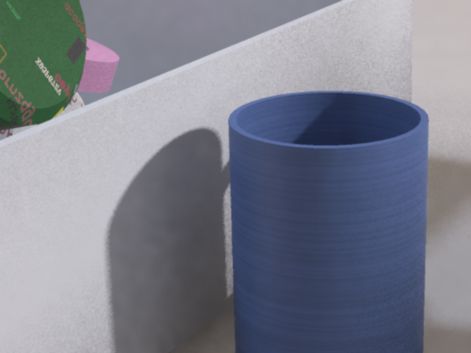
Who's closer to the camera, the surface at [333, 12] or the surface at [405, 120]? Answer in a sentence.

The surface at [405, 120] is nearer.

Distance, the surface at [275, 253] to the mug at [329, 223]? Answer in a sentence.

I'd say 26 millimeters.

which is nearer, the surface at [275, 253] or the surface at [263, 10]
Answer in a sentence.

The surface at [275, 253] is the nearer one.

